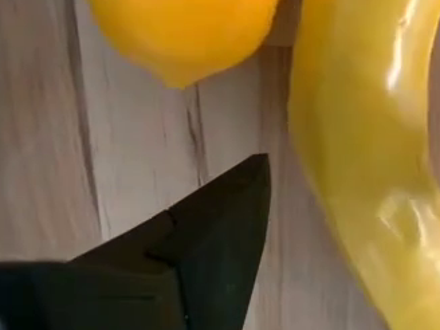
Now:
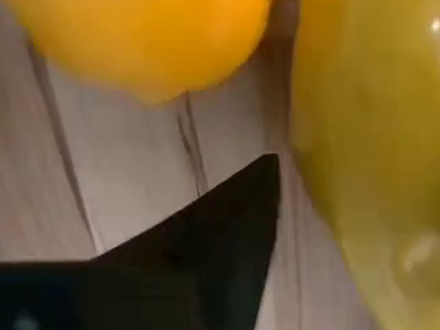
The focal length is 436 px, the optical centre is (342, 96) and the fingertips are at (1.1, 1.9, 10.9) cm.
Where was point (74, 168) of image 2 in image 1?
[92, 155]
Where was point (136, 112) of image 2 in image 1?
[153, 101]
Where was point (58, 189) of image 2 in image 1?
[75, 175]
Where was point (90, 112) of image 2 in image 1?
[113, 101]
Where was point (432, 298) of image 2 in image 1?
[404, 242]
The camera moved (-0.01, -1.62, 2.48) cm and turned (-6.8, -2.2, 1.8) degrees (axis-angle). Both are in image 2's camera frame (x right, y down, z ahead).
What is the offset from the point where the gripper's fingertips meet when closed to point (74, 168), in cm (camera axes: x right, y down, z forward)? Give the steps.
In image 1: (92, 155)
Lens distortion: small
Without the rotation = (92, 155) rotated by (6.8, 2.2, -1.8) degrees = (117, 110)
Parallax in y = 110 − 168 = -58 px
Pixels from centre = 110 − 96 = 14 px
Depth = (focal length × move down − pixels from centre × move ahead) / parallax = (436 × (-1.62) − 14 × 2.48) / (-58) = (-706.32 − 34.72) / (-58) = -741.04 / (-58) = 12.8 cm
Right of the camera = (x − centre x) × depth / focal length = (74 − 342) × 12.8 / 436 = -7.9 cm
Down from the camera = (y − centre y) × depth / focal length = (168 − 96) × 12.8 / 436 = 2.1 cm
From the fingertips = (right, down, depth) − fingertips = (-7.9, 2.1, 12.8) − (1.1, 1.9, 10.9) = (-9.0, 0.2, 1.9) cm
Between the fingers? no
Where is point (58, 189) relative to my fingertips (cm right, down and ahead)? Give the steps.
In image 1: (75, 175)
Lens distortion: small
Without the rotation = (75, 175) rotated by (6.8, 2.2, -1.8) degrees = (103, 129)
Parallax in y = 129 − 189 = -60 px
Pixels from centre = 129 − 96 = 33 px
Depth = (focal length × move down − pixels from centre × move ahead) / parallax = (436 × (-1.62) − 33 × 2.48) / (-60) = (-706.32 − 81.84) / (-60) = -788.16 / (-60) = 13.1 cm
Right of the camera = (x − centre x) × depth / focal length = (58 − 342) × 13.1 / 436 = -8.5 cm
Down from the camera = (y − centre y) × depth / focal length = (189 − 96) × 13.1 / 436 = 2.8 cm
From the fingertips = (right, down, depth) − fingertips = (-8.5, 2.8, 13.1) − (1.1, 1.9, 10.9) = (-9.6, 0.9, 2.2) cm
Between the fingers? no
